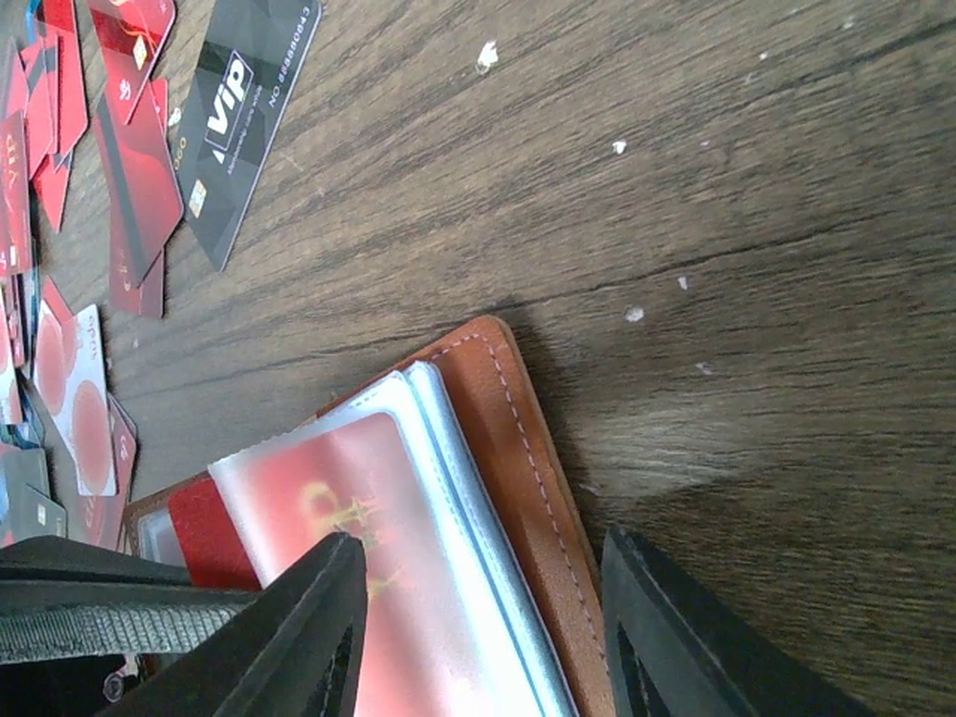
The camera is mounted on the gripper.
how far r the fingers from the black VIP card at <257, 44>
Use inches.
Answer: 6.1
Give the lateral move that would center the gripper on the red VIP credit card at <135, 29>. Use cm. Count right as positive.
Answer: -13.1
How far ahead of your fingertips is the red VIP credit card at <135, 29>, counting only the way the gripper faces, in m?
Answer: 0.173
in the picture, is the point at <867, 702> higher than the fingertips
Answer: no
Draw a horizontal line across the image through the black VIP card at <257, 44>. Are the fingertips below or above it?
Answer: below
